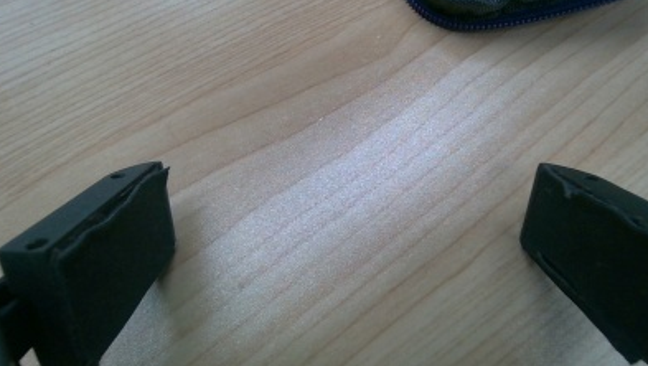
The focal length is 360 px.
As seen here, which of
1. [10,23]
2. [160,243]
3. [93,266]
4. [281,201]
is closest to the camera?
[93,266]

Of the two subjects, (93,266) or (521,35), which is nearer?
(93,266)

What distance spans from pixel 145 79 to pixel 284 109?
47 millimetres

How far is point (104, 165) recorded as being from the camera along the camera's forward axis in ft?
0.345

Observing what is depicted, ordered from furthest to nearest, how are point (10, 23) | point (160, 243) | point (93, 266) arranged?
point (10, 23) > point (160, 243) > point (93, 266)

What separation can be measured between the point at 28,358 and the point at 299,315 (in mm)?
59

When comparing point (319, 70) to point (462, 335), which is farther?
point (319, 70)

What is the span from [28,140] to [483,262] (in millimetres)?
137

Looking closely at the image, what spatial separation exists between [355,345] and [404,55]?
0.092 metres

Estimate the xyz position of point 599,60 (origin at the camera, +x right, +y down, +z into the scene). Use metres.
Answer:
(0.094, -0.042, 0.121)

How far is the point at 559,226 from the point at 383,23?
8.9cm

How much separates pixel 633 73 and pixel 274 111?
0.397 ft

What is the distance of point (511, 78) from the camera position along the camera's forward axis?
11.8cm

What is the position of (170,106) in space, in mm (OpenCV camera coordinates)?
(-48, -24, 113)

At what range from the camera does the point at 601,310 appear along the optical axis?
2.50 inches

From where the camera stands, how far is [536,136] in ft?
0.360

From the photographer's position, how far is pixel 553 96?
0.379 feet

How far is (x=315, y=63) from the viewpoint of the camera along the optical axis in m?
0.119

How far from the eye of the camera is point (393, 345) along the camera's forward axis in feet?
0.288

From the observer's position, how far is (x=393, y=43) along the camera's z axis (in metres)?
0.123

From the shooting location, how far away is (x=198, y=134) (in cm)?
10.9

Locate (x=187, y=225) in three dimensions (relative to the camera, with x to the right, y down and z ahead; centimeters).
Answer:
(-3.8, 1.2, 9.9)

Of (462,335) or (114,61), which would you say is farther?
(114,61)
